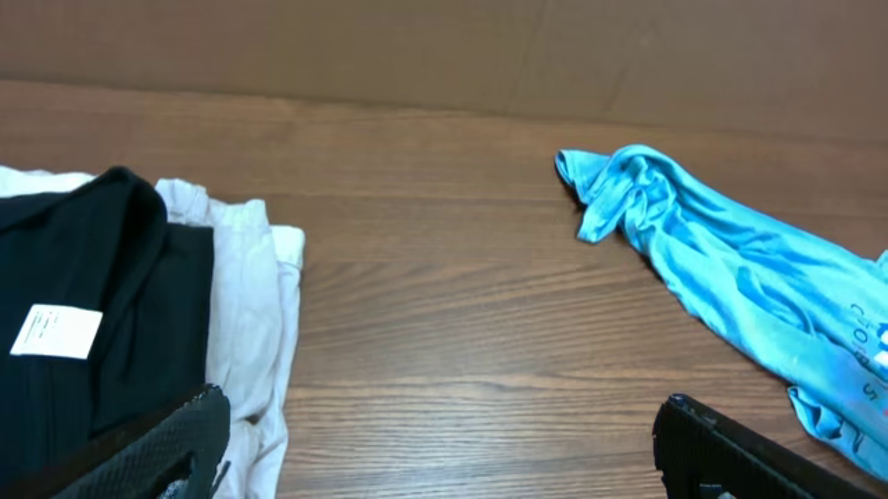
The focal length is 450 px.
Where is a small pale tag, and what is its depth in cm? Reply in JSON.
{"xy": [60, 327], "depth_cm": 23.6}
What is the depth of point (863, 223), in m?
0.619
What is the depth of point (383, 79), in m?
0.574
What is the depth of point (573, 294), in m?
0.470
